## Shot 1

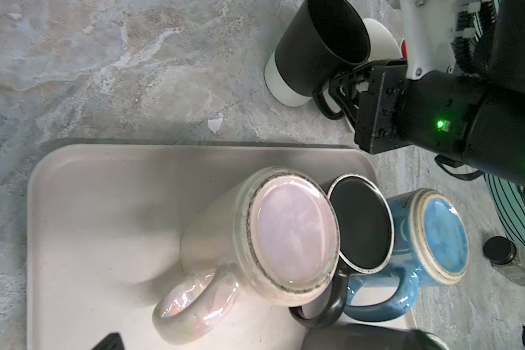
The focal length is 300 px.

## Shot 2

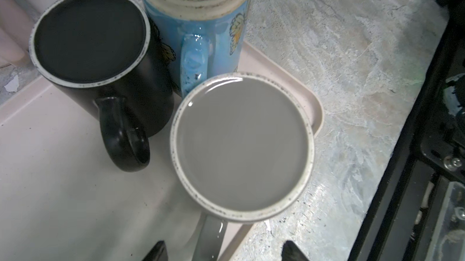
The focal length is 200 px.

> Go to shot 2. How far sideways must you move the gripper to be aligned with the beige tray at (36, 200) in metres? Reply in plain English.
Centering the tool tip on the beige tray at (36, 200) calls for a sideways translation of 0.182 meters left.
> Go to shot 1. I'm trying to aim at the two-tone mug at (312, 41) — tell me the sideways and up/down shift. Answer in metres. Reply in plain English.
Centering the claw on the two-tone mug at (312, 41) means moving it 0.050 meters right and 0.061 meters up.
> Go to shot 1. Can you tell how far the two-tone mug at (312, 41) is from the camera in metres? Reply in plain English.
The range from the camera to the two-tone mug at (312, 41) is 0.305 meters.
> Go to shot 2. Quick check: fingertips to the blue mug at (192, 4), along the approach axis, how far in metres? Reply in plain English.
The remaining forward travel before the fingers are even with the blue mug at (192, 4) is 0.093 meters.
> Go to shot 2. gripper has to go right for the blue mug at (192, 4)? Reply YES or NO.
NO
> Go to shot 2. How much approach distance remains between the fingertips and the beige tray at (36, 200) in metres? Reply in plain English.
The fingertips would draw level with the beige tray at (36, 200) after a forward move of 0.083 meters.
